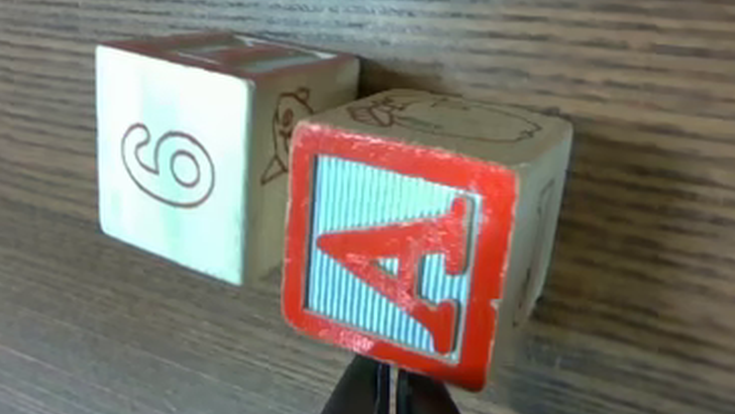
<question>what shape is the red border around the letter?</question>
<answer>a square frame</answer>
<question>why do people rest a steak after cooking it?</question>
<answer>so it keeps its juices</answer>
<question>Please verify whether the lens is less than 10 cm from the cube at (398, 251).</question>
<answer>yes</answer>
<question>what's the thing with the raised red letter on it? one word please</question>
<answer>block</answer>
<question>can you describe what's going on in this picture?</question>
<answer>two wooden toy blocks are close together over a brown wood-grain surface. the nearer one shows a red letter a in a red frame, and the other has a number outlined on a pale side. the dark tips of a gripper poke in at the bottom edge.</answer>
